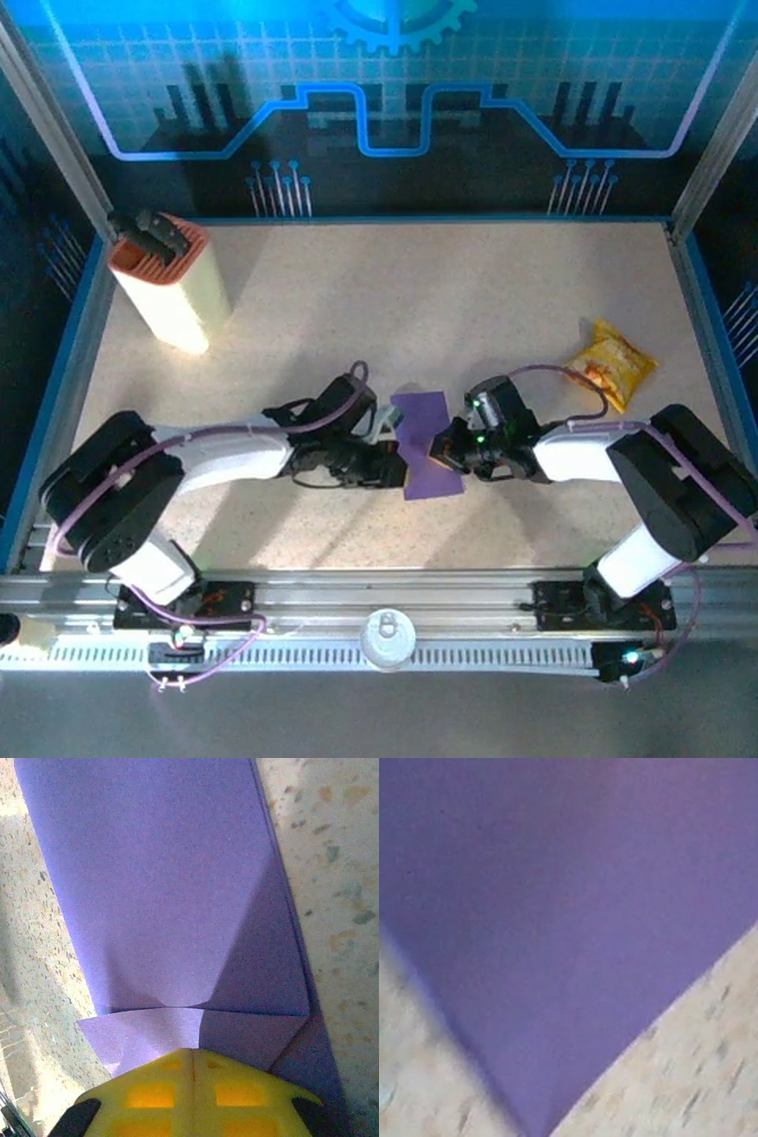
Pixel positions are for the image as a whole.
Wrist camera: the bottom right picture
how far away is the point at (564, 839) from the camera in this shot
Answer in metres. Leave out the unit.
0.123

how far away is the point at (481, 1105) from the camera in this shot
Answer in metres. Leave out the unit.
0.126

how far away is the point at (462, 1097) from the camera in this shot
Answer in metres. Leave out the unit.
0.123

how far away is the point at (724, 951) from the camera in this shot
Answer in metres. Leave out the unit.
0.151

